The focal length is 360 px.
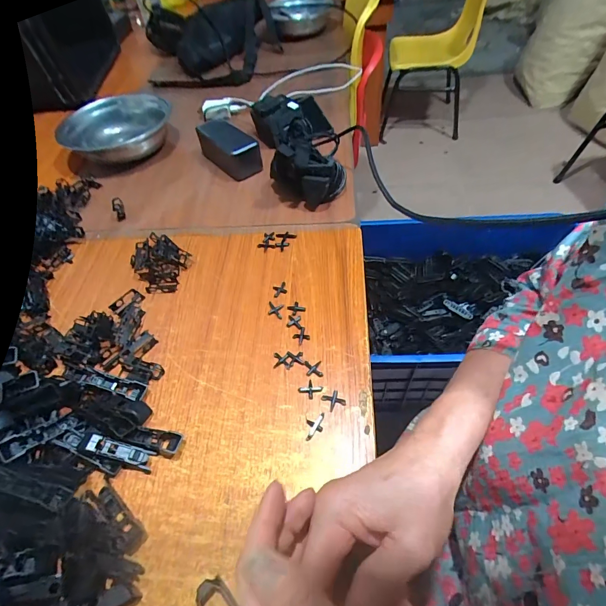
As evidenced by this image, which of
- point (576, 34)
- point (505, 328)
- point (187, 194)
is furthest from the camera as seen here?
point (576, 34)

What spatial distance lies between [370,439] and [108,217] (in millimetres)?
520

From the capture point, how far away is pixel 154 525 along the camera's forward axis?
0.309m

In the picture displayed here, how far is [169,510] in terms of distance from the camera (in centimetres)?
31.6

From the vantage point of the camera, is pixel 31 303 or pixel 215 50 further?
pixel 215 50

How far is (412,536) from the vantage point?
20.0 centimetres

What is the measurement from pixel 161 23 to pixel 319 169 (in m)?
1.081

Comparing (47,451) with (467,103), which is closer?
(47,451)

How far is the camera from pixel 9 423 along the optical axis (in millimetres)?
335

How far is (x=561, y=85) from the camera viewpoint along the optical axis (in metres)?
1.881

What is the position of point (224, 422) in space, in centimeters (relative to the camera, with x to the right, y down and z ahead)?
(-7.8, 11.8, 35.8)

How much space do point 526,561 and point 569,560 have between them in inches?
1.82

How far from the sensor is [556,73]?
1.880m

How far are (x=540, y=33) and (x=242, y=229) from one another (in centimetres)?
238.4

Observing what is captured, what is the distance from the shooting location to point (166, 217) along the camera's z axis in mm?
566

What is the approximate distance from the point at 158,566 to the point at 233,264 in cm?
33.1

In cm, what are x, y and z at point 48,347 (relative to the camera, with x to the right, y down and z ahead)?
(-29.8, 5.3, 42.4)

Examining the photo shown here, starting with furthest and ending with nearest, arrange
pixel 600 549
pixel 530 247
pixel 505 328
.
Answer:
pixel 530 247 > pixel 505 328 > pixel 600 549

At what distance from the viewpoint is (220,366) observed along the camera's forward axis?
0.397 m

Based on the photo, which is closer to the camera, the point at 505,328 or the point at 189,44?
the point at 505,328

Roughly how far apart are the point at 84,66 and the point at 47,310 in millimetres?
718

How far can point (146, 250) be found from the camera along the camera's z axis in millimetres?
503

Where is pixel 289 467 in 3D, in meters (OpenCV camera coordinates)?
(-0.012, 0.148, 0.325)
